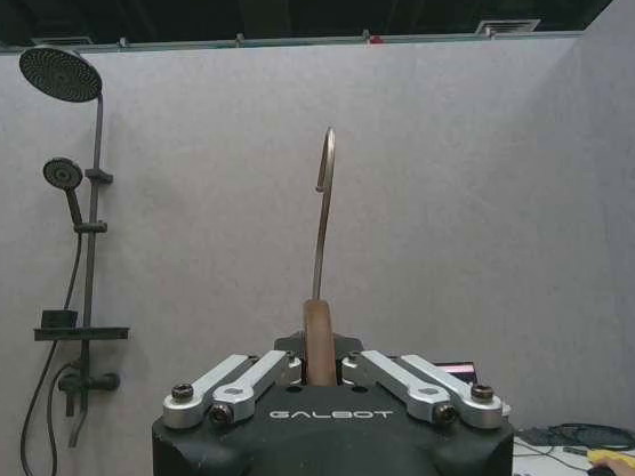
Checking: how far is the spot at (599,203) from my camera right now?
Close to 1.64 m.
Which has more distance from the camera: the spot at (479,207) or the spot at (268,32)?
It would be the spot at (268,32).
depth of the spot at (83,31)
Estimated at 3.78 m.
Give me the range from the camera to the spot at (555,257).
Around 1.60 m.
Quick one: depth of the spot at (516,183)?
I'd say 1.64 m.
